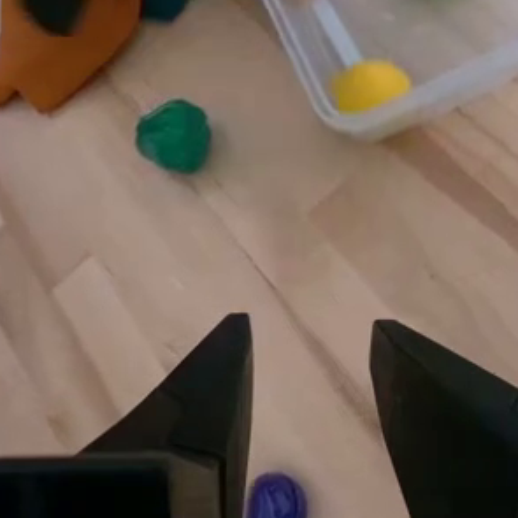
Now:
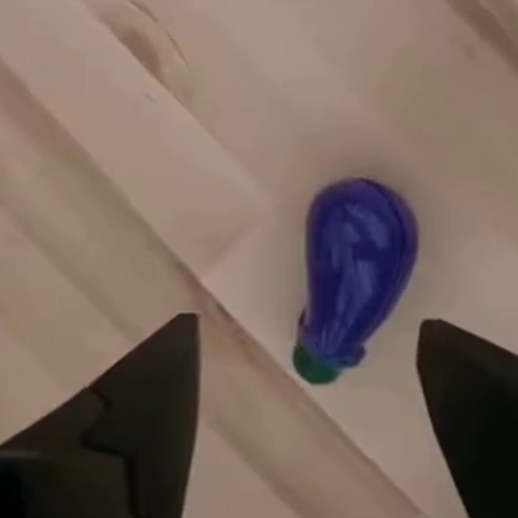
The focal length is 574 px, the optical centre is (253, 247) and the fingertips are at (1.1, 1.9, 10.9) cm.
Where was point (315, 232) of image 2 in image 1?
[252, 499]
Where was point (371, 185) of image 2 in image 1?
[284, 477]
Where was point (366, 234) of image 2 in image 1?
[277, 505]
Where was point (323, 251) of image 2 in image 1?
[254, 513]
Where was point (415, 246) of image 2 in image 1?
[304, 512]
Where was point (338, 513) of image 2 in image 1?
out of view
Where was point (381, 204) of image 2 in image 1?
[288, 488]
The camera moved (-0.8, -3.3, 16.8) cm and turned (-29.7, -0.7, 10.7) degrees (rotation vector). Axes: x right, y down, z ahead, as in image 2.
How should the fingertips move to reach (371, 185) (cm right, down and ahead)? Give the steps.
Match in image 1: (284, 477)
Lens distortion: small
Without the rotation = (284, 477) rotated by (29.7, 0.7, -10.7) degrees = (302, 160)
Shift in x = 302 - 371 = -69 px
Pixels from centre = 302 - 253 = 49 px
Depth = (focal length * move right - pixels from centre * move ahead) / shift = (574 * (-0.8) - 49 * 16.8) / (-69) = (-459.2 - 823.2) / (-69) = -1282.4 / (-69) = 18.6 cm
Right of the camera = (x - centre x) * depth / focal length = (371 - 253) * 18.6 / 574 = 3.8 cm
Down from the camera = (y - centre y) * depth / focal length = (185 - 247) * 18.6 / 574 = -2.0 cm
From the fingertips = (right, down, depth) - fingertips = (3.8, -2.0, 18.6) - (1.1, 1.9, 10.9) = (2.7, -3.9, 7.7) cm
Between the fingers? no
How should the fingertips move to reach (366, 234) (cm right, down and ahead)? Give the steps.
Match in image 1: (277, 505)
Lens distortion: small
Without the rotation = (277, 505) rotated by (29.7, 0.7, -10.7) degrees = (299, 185)
Shift in x = 299 - 366 = -67 px
Pixels from centre = 299 - 253 = 46 px
Depth = (focal length * move right - pixels from centre * move ahead) / shift = (574 * (-0.8) - 46 * 16.8) / (-67) = (-459.2 - 772.8) / (-67) = -1232 / (-67) = 18.4 cm
Right of the camera = (x - centre x) * depth / focal length = (366 - 253) * 18.4 / 574 = 3.6 cm
Down from the camera = (y - centre y) * depth / focal length = (234 - 247) * 18.4 / 574 = -0.4 cm
From the fingertips = (right, down, depth) - fingertips = (3.6, -0.4, 18.4) - (1.1, 1.9, 10.9) = (2.5, -2.3, 7.5) cm
Between the fingers? no
